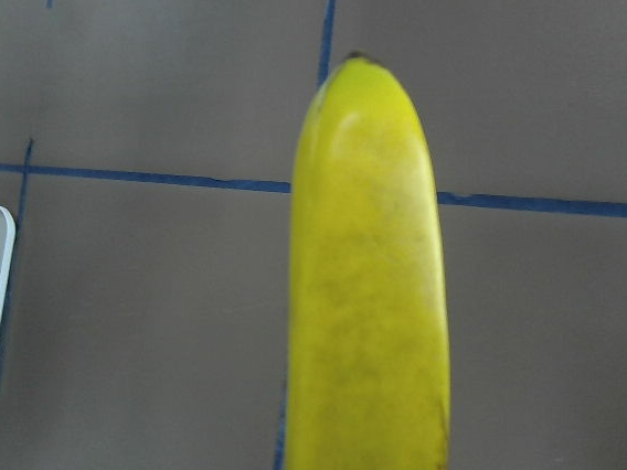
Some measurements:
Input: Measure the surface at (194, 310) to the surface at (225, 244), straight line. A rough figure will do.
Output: 7 centimeters
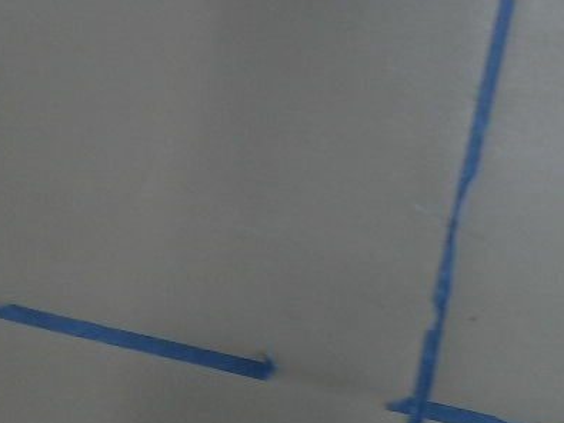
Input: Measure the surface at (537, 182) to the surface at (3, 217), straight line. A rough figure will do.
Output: 34 centimeters
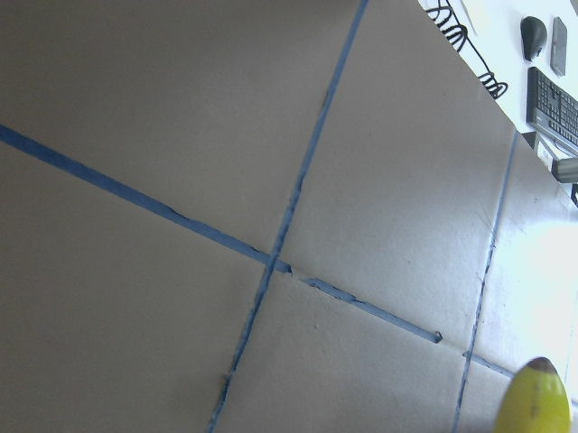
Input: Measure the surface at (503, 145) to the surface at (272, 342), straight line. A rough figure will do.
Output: 54 centimeters
